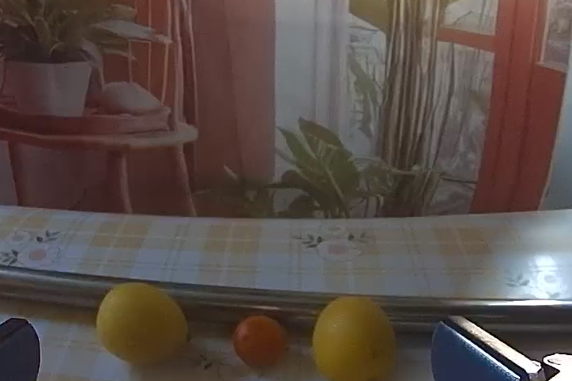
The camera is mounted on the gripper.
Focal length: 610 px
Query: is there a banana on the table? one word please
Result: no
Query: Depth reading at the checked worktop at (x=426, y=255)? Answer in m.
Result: 0.508 meters or so.
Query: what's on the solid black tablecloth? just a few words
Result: it's checked, with round fruit on it
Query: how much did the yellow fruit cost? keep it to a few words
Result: can't tell from the photo
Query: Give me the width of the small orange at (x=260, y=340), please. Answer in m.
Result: I'd estimate 0.037 meters.
